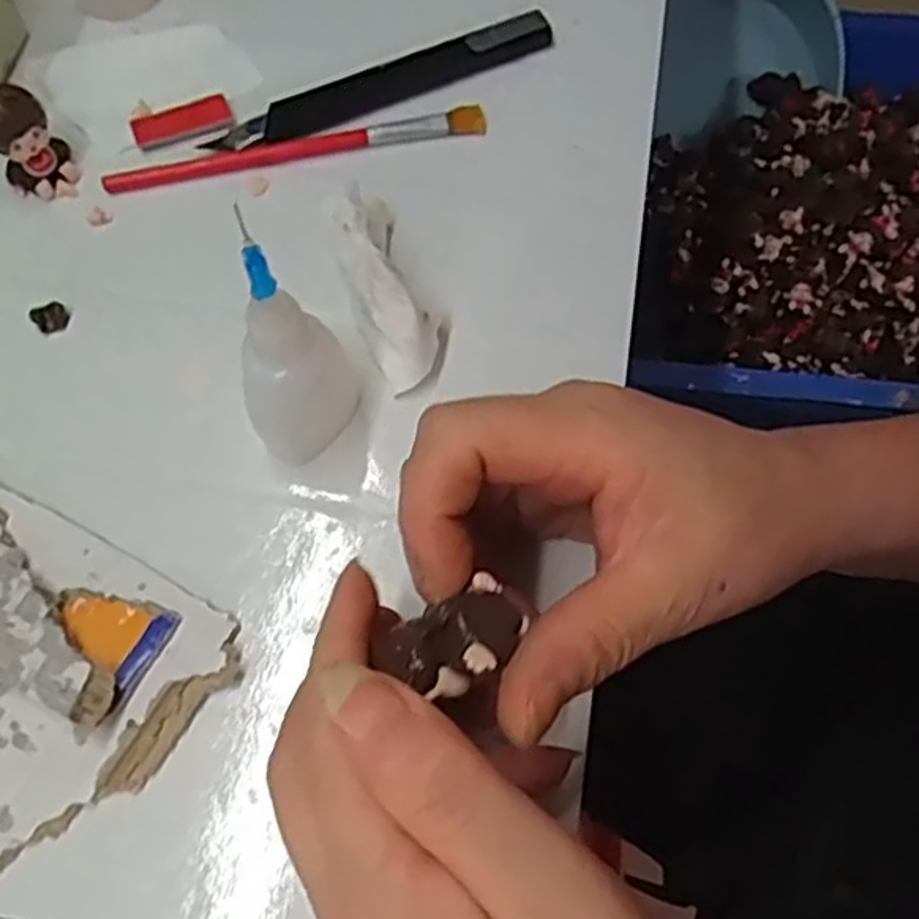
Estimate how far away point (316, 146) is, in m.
0.33
